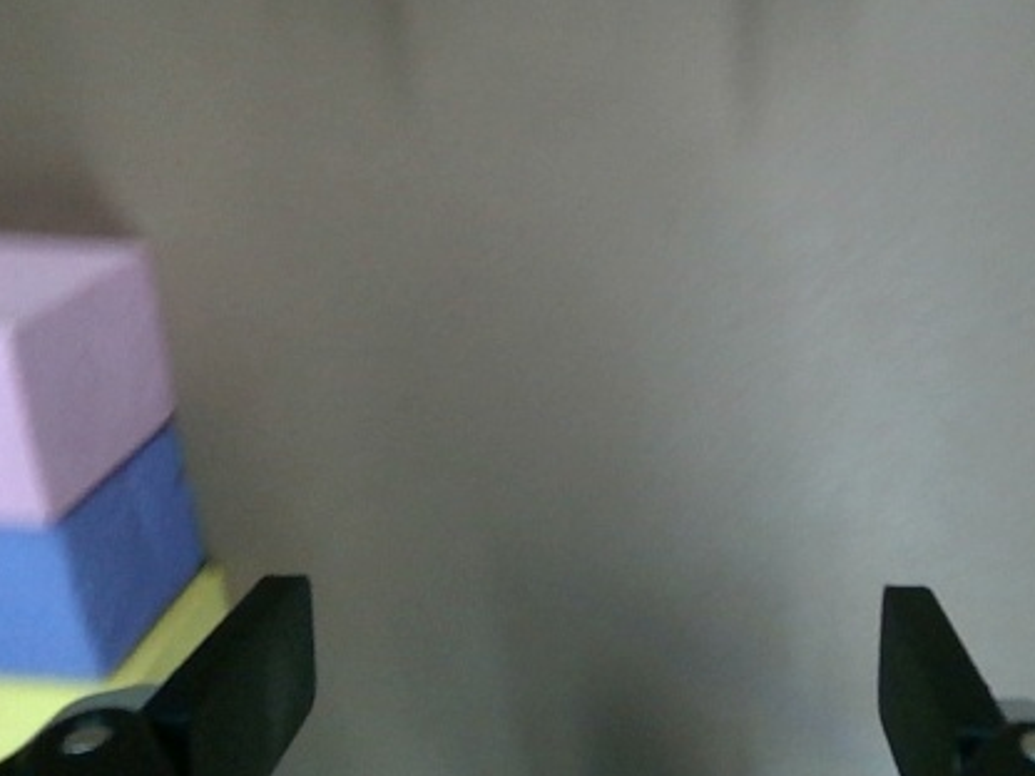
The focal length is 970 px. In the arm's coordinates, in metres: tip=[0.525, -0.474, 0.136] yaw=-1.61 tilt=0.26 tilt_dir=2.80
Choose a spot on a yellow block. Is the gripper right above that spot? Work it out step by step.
Yellow block: at (1, 712)
Where the gripper would land: (661, 316)
Offset right in the picture ≈ -0.215 m
Offset up in the picture ≈ -0.124 m
Picture right, in the arm's axes = (cos(yaw), sin(yaw)) = (cos(-1.61), sin(-1.61)) = (-0.039, -0.999)
Picture up, in the arm's axes = (-sin(yaw), cos(yaw)) = (0.999, -0.039)
Move = offset right × picture right + offset up × picture up = -0.215 × (-0.039, -0.999) + (-0.124) × (0.999, -0.039) = (-0.115, 0.220) m
Goal = tip + move = (0.525, -0.474) + (-0.115, 0.220) = (0.410, -0.254) m
Distance to move = √((-0.115)² + 0.220²) = 0.248 m
Lined up (within 0.02 m)? 0.248 ≥ 0.02, so no
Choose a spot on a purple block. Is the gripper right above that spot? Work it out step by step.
Purple block: at (13, 369)
Where the gripper would land: (661, 316)
Offset right in the picture ≈ -0.168 m
Offset up in the picture ≈ 0.006 m (measured in the arm's xy plane; from this camera angle, the point appears below the landing spot)
Picture right, in the arm's axes = (cos(yaw), sin(yaw)) = (cos(-1.61), sin(-1.61)) = (-0.039, -0.999)
Picture up, in the arm's axes = (-sin(yaw), cos(yaw)) = (0.999, -0.039)
Move = offset right × picture right + offset up × picture up = -0.168 × (-0.039, -0.999) + 0.006 × (0.999, -0.039) = (0.013, 0.168) m
Goal = tip + move = (0.525, -0.474) + (0.013, 0.168) = (0.538, -0.306) m
Distance to move = √(0.013² + 0.168²) = 0.169 m
Lined up (within 0.02 m)? 0.169 ≥ 0.02, so no
